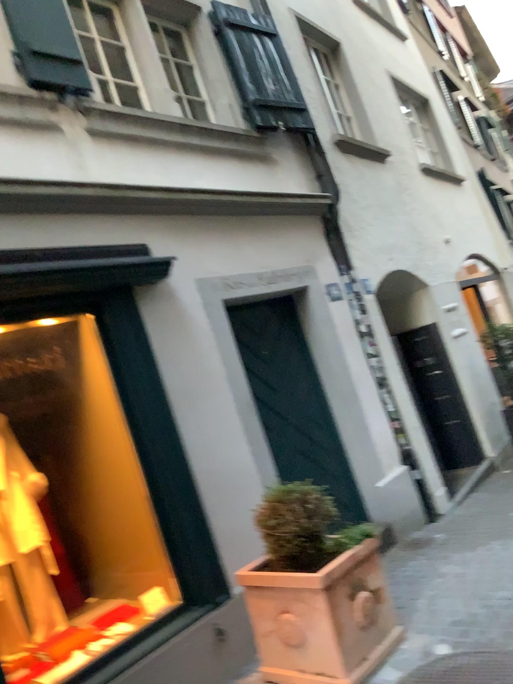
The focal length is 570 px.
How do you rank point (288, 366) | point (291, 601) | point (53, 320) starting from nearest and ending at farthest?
point (291, 601), point (53, 320), point (288, 366)

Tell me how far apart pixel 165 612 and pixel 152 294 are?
6.01 feet

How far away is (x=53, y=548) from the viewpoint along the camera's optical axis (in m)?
3.39

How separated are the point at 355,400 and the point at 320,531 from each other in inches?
74.5

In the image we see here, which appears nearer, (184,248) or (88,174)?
(88,174)

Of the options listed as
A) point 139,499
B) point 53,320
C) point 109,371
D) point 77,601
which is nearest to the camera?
point 53,320

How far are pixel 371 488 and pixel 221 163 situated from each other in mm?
2865

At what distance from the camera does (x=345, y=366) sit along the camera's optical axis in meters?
4.82

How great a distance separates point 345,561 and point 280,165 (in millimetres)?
3390

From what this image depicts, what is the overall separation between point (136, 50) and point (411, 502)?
13.7 feet

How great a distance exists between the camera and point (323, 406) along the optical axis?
4781mm

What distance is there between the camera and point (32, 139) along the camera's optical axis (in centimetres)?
321

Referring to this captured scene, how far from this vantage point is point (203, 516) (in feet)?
11.0

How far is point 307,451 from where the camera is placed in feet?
15.0

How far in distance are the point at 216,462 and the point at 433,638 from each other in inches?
59.6

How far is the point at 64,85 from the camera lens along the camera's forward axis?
11.3 feet

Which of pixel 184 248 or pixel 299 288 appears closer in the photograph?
pixel 184 248

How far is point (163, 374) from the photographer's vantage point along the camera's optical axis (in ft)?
11.3

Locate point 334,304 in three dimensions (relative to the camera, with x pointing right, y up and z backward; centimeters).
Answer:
(68, 26, -497)

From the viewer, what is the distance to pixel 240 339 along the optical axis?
174 inches

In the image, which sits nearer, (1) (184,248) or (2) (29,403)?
(2) (29,403)

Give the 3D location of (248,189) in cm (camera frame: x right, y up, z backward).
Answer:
(-5, 112, -444)

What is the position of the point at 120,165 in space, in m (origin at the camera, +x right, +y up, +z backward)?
(-0.85, 1.07, -3.63)
